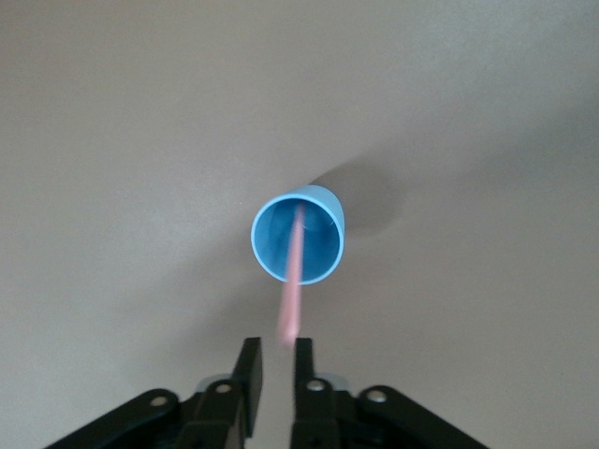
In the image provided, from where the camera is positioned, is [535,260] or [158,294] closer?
[535,260]

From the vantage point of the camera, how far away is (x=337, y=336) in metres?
0.43

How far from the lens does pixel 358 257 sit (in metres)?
0.40

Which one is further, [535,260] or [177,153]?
[177,153]

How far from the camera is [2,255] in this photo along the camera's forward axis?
1.640ft

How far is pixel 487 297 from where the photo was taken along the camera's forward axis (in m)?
0.39

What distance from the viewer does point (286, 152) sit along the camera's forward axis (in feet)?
1.26

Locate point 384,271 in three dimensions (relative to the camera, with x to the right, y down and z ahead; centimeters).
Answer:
(9.1, 5.0, 40.0)

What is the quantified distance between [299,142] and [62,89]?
28.8 centimetres

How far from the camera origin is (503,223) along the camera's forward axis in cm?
36.3

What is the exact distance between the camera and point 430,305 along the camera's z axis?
1.311 feet

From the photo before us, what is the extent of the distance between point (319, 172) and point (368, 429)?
0.30 meters

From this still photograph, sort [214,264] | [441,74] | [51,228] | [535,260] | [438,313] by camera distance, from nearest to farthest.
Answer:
1. [441,74]
2. [535,260]
3. [438,313]
4. [214,264]
5. [51,228]

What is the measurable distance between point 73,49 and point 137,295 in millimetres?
301

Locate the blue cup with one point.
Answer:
[299, 235]

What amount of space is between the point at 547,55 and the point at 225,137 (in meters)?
0.32

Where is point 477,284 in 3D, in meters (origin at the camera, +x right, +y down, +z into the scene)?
(0.188, 0.063, 0.384)

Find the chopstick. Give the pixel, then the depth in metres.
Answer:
[295, 284], 0.222 metres

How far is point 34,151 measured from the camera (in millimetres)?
447
